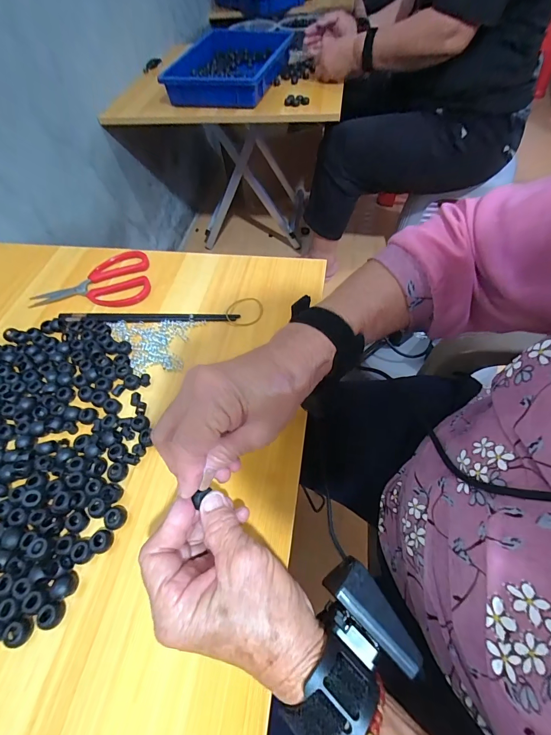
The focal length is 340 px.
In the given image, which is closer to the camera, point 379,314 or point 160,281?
point 379,314

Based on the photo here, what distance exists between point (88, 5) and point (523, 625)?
4.685ft

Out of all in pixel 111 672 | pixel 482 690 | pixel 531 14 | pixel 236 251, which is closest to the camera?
pixel 482 690

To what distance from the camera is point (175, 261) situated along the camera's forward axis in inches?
19.50

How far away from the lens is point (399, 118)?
84.1 cm

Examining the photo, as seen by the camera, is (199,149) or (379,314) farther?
(199,149)

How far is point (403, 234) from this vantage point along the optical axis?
29.6cm

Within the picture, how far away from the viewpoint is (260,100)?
0.813 metres

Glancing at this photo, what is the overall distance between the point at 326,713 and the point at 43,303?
525mm

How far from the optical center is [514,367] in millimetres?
265

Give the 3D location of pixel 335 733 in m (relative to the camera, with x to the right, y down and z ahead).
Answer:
(0.031, 0.190, 0.174)

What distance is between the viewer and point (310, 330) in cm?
26.4

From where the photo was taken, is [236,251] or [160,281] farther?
[236,251]

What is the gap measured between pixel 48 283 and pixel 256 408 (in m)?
0.433

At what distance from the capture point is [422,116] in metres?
0.816

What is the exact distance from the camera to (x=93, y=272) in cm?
47.3

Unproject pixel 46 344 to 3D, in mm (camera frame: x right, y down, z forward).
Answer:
(-277, -28, 407)

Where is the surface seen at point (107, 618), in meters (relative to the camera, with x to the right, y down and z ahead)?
(-0.131, 0.196, 0.262)

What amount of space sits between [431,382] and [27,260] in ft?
2.113

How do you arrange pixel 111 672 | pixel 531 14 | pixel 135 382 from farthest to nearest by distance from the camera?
pixel 531 14 > pixel 135 382 > pixel 111 672

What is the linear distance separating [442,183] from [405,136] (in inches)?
6.78

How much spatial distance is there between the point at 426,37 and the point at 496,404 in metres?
0.821

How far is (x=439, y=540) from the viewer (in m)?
0.268
